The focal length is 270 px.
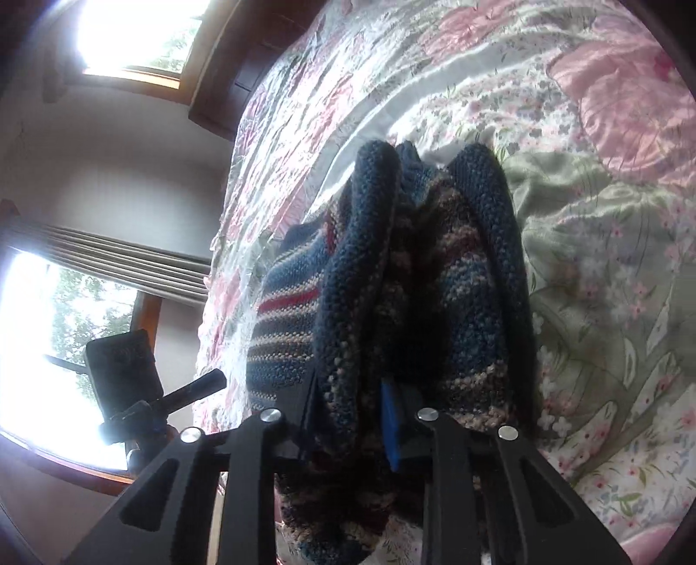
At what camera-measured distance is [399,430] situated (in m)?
0.074

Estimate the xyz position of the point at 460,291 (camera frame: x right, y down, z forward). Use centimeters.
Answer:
(5.1, -0.2, 11.3)

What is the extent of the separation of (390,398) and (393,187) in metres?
0.092

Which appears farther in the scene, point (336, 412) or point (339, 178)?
point (339, 178)

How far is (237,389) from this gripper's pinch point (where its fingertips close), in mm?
561

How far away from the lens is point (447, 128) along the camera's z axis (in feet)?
0.557

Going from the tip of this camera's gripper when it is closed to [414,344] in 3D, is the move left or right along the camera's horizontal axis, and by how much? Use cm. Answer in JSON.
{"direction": "right", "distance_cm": 3.1}

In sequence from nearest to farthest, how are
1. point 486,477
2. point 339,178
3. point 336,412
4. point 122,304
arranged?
1. point 486,477
2. point 336,412
3. point 339,178
4. point 122,304

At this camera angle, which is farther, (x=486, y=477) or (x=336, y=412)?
(x=336, y=412)

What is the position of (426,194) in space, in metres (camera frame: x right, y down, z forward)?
(0.045, -0.059, 0.142)

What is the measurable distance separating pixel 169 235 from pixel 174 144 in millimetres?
832

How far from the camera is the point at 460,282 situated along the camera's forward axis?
0.115m

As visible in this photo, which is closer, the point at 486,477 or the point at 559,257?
the point at 486,477

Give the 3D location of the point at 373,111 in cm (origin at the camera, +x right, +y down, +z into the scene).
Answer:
(3.2, -23.5, 28.0)

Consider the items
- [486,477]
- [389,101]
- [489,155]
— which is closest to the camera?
[486,477]

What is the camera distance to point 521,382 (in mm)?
102

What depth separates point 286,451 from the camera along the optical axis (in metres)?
0.069

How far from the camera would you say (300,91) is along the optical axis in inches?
28.07

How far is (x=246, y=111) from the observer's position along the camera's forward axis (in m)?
1.122

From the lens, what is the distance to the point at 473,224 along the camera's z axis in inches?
4.95

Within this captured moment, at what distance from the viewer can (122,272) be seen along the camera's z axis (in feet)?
4.058

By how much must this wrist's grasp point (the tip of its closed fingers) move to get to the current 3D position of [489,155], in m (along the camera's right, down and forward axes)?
(0.086, -0.124, 0.003)

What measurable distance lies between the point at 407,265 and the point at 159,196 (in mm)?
2180

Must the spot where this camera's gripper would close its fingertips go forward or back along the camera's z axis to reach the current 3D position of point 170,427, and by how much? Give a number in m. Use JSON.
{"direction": "forward", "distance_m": 0.082}

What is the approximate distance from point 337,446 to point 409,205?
124 millimetres

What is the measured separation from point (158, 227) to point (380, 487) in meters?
2.032

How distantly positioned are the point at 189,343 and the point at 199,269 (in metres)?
0.501
